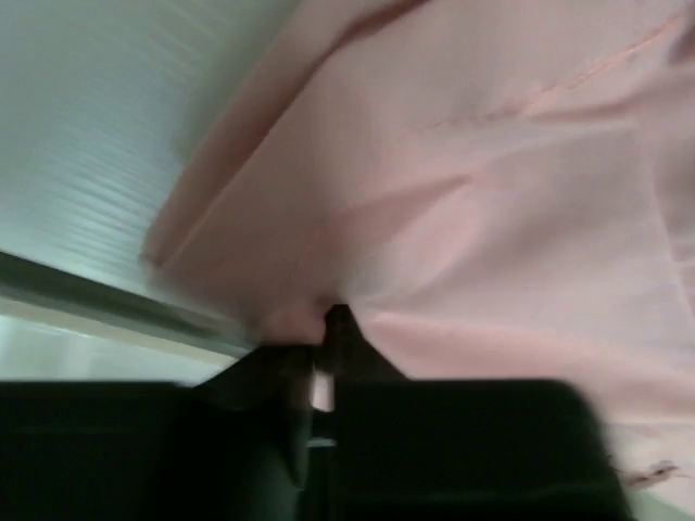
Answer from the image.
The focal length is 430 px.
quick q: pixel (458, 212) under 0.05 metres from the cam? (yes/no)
No
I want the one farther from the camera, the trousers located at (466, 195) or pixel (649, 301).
Pixel (649, 301)
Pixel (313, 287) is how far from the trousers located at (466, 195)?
4.8 centimetres
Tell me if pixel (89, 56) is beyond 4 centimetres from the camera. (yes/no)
Yes
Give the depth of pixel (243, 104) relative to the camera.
7.7 centimetres
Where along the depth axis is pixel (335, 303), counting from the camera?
12.8 centimetres
